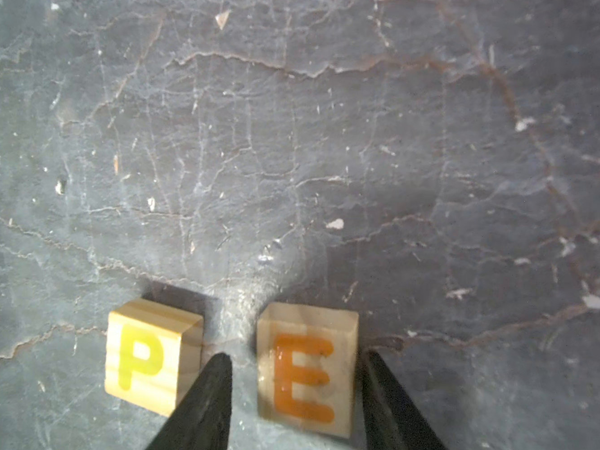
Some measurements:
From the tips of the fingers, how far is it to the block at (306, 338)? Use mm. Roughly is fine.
15 mm

